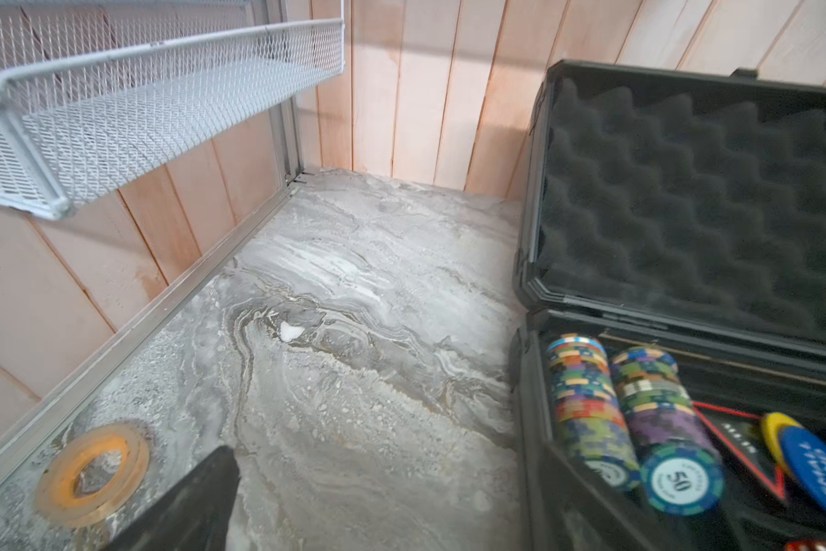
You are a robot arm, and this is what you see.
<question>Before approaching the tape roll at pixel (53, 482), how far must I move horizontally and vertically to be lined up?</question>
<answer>7.6 in to the left / 3.4 in down.</answer>
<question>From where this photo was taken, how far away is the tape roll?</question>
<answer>6.9 in.</answer>
